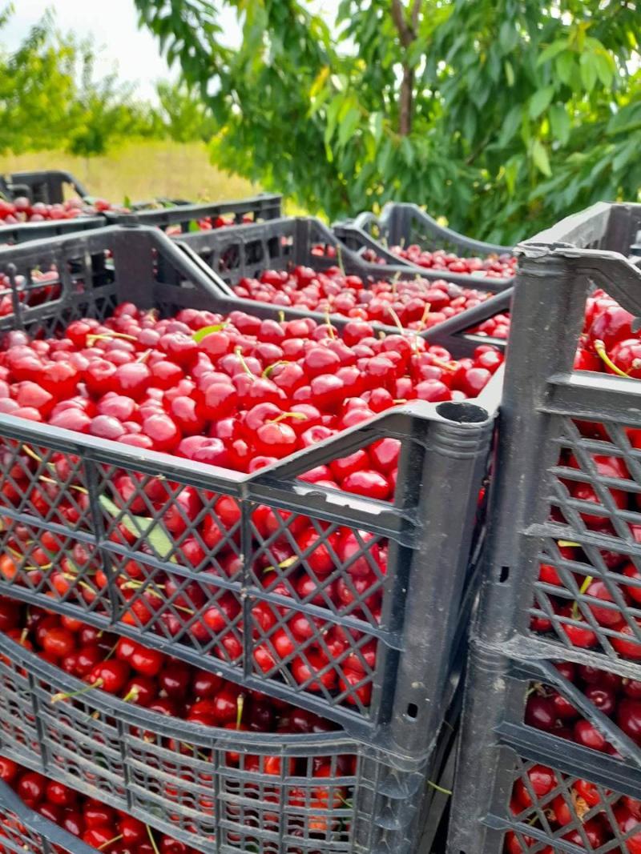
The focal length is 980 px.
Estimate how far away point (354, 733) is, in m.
0.601
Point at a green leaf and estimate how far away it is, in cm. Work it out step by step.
Position in the image: (142, 529)
Edge pixels: (99, 497), (176, 560)
Size in pixels = √((176 - 99)² + (560 - 497)²) = 99 px
Physical size ≈ 6.2 cm
Distance from the camera = focal length × physical size / size in pixels = 980 × 6.2 / 99 = 61.4 cm
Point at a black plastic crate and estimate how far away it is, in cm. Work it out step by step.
Position in the image: (324, 255)
Edge pixels: (181, 234), (507, 309)
Size in pixels = √((507 - 181)² + (309 - 234)²) = 335 px
Physical size ≈ 36.7 cm
Distance from the camera = focal length × physical size / size in pixels = 980 × 36.7 / 335 = 107.4 cm
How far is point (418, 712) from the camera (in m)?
0.581
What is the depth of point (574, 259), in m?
0.526
